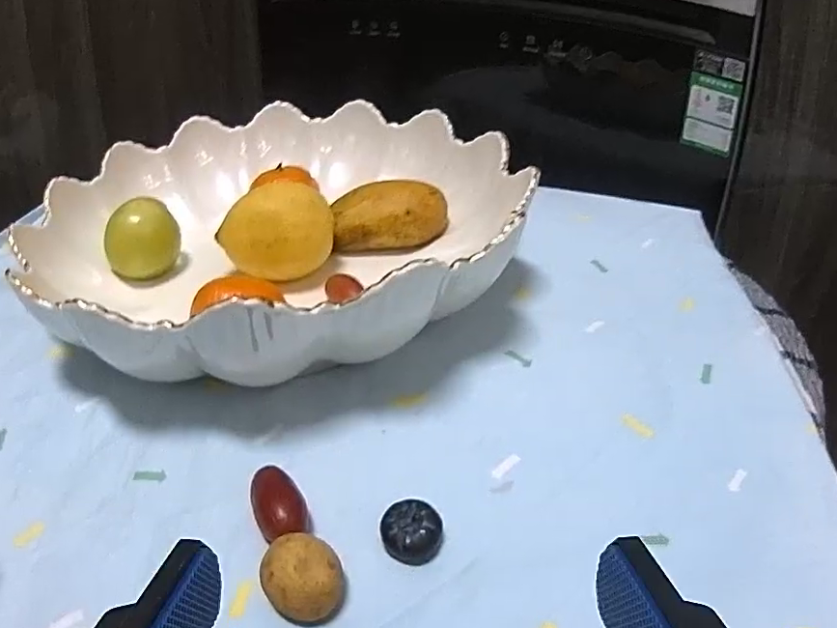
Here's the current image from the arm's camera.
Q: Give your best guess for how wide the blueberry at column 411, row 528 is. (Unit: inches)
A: It measures about 0.8 inches.
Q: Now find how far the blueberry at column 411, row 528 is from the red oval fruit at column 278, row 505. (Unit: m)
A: Around 0.046 metres, point to point.
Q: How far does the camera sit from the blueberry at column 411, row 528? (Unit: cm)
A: I'd estimate 19.2 centimetres.
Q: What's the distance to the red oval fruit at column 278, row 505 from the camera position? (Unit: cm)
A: Estimated at 19.6 centimetres.
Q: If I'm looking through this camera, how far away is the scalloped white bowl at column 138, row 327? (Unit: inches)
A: The scalloped white bowl at column 138, row 327 sits about 7.8 inches away.
